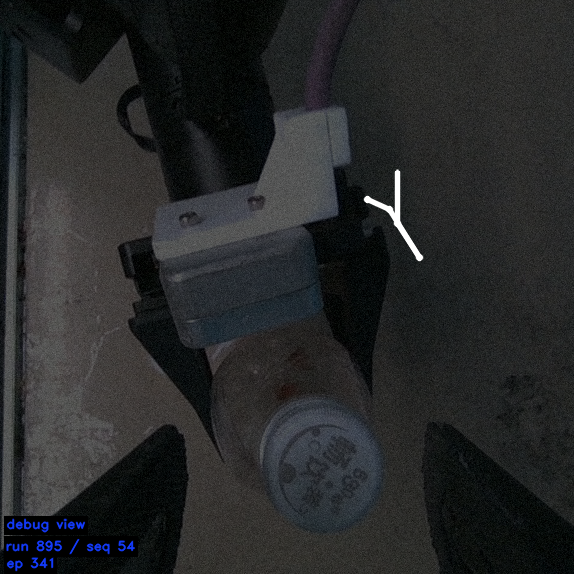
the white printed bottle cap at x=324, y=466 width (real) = 3.0 cm
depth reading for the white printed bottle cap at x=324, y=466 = 11.2 cm
